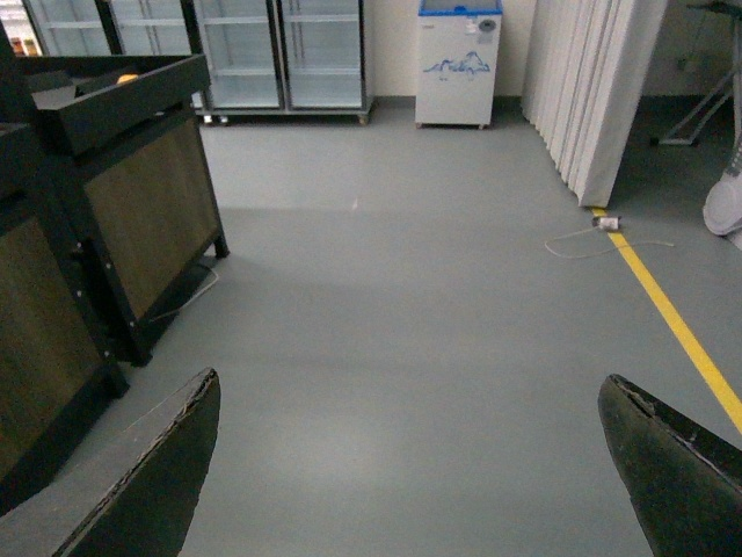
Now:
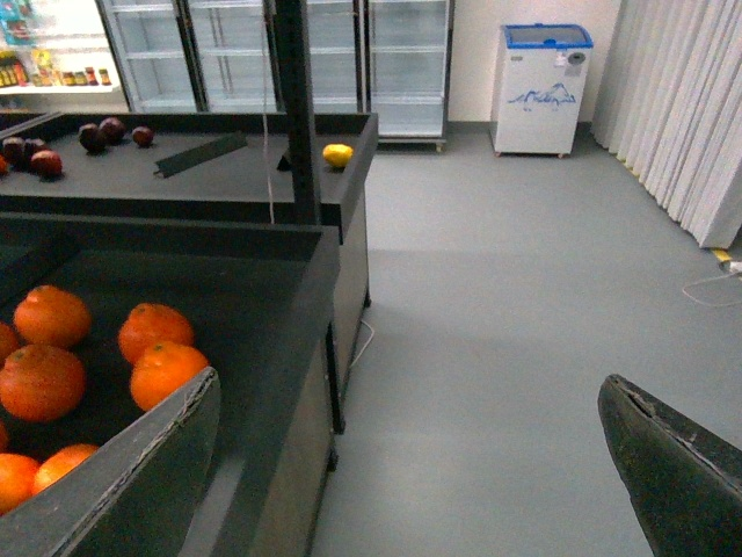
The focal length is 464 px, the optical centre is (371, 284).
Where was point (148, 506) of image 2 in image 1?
on the gripper
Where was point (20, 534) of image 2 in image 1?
on the gripper
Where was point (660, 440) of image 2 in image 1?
on the gripper
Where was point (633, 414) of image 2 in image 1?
on the gripper
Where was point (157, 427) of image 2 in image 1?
on the gripper
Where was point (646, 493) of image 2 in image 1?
on the gripper
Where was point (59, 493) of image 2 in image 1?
on the gripper
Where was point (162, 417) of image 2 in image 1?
on the gripper
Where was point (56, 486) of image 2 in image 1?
on the gripper
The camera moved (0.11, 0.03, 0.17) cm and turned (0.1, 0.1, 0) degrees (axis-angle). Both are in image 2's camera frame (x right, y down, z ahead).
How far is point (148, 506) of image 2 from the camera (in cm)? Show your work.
Same point in image 1: it moves with the camera, so can't triangulate
Depth by eye ≈ 7.3 cm
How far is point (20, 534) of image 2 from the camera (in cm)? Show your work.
Same point in image 1: it moves with the camera, so can't triangulate
Depth by eye ≈ 5.8 cm
